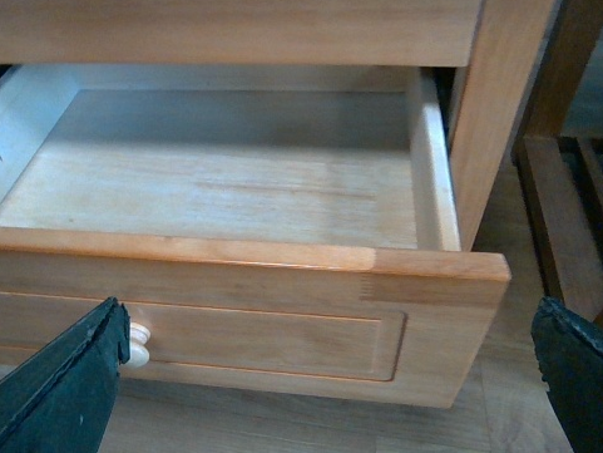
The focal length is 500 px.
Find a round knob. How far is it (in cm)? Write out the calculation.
Location: (139, 333)
Edge pixels: (137, 367), (141, 325)
Apparent span = √((141 − 137)² + (367 − 325)²) = 42 px
True span ≈ 2.3 cm
Distance from the camera = focal length × true span ÷ apparent span = 500 × 2.3 ÷ 42 = 27.4 cm
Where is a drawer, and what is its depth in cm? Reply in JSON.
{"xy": [265, 211], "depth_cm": 39.0}
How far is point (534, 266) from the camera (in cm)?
67.7
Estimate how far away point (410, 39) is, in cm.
29.8
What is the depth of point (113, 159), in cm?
44.6
